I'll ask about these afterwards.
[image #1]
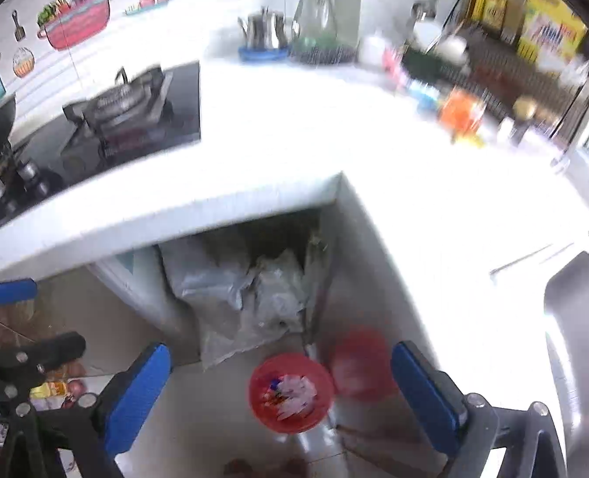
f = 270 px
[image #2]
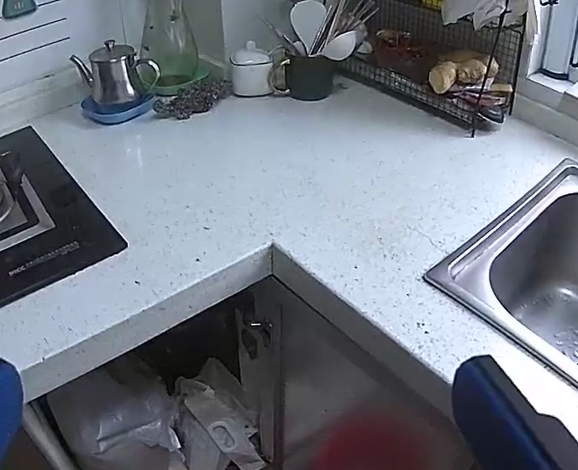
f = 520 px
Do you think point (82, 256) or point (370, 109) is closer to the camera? point (82, 256)
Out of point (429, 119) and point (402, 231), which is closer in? point (402, 231)
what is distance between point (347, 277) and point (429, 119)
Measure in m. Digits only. 0.393
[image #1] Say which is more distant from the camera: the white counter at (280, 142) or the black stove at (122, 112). black stove
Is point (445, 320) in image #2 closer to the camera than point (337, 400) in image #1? yes
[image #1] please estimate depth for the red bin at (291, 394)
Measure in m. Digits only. 0.715
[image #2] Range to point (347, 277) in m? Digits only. 0.489
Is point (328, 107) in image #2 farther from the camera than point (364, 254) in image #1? yes
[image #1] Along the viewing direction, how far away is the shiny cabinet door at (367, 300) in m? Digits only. 0.243
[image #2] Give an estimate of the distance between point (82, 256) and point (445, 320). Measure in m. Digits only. 0.369
